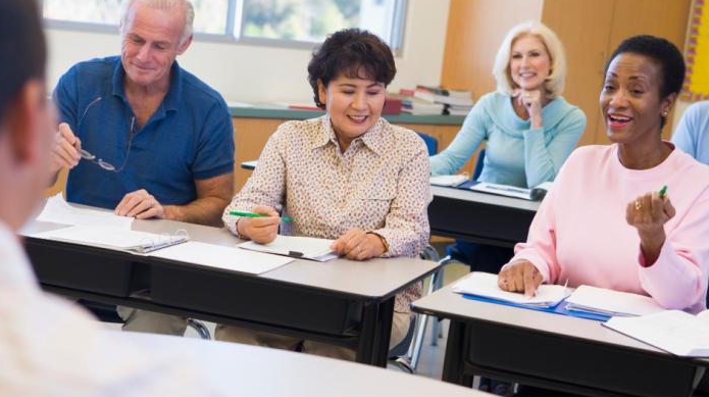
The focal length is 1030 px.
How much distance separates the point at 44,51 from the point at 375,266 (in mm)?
1914

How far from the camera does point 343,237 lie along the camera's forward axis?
8.56ft

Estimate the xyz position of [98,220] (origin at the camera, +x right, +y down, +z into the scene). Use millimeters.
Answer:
(-685, 60, 2747)

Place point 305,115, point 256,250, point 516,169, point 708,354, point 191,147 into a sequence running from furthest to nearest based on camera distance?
point 305,115 → point 516,169 → point 191,147 → point 256,250 → point 708,354

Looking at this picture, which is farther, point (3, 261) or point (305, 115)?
point (305, 115)

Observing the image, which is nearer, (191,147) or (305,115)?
(191,147)

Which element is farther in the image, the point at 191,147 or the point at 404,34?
the point at 404,34

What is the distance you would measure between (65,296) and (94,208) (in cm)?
40

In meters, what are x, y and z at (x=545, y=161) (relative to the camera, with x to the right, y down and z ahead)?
(0.78, -0.15, 4.18)

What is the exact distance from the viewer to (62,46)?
4821 mm

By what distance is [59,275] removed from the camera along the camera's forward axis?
8.39 feet

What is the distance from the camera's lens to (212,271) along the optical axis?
2.35 m

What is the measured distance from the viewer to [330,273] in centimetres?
240

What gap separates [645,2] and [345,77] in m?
4.36

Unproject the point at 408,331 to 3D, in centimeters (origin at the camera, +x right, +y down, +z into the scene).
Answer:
(15, 36, 275)

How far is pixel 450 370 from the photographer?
219 cm

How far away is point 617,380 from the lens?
208cm

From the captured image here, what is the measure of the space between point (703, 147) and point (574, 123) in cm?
69

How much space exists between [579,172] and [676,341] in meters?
0.76

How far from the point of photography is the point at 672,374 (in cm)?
204

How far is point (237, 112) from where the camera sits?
521 cm

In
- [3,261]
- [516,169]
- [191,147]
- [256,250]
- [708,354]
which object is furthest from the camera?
[516,169]

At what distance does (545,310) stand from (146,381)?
169 cm
